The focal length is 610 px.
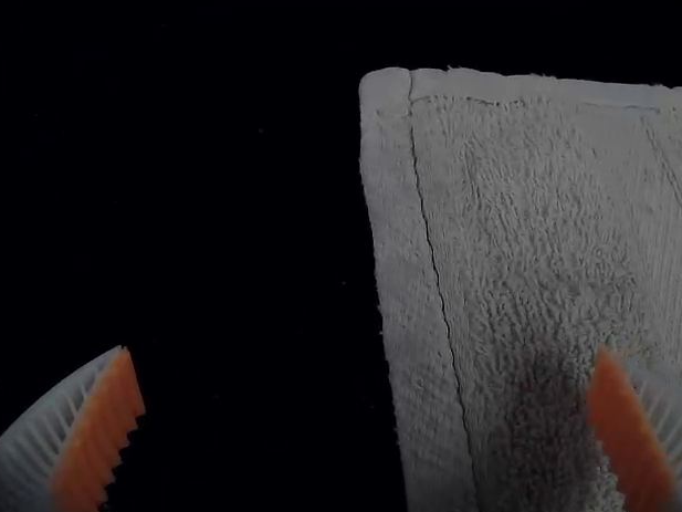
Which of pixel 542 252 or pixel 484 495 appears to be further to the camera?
pixel 542 252

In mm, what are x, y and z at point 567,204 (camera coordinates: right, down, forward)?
(56, -13, 141)

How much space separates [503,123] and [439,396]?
2.87 inches

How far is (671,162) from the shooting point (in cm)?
14.7

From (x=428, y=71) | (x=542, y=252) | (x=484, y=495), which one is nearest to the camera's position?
(x=484, y=495)

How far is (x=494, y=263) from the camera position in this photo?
0.135 m

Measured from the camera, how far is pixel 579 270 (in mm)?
134

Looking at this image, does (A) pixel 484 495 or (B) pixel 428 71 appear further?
(B) pixel 428 71

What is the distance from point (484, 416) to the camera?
0.121 metres

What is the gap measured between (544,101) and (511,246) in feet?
0.153

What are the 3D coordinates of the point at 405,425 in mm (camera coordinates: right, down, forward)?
(13, 35, 121)

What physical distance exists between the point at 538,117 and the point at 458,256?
0.157 ft

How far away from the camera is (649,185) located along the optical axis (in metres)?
0.144

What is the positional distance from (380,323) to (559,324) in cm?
4.0

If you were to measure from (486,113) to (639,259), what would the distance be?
0.055 meters

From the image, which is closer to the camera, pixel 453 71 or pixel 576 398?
pixel 576 398

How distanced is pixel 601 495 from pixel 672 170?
3.58 inches

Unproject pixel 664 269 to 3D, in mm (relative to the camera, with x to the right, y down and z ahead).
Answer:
(81, 3, 134)

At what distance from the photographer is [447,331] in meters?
0.129

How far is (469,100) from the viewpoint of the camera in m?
0.154

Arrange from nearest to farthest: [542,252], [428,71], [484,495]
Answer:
1. [484,495]
2. [542,252]
3. [428,71]

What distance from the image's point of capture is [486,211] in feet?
0.460

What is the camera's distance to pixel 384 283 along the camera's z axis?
0.134 metres
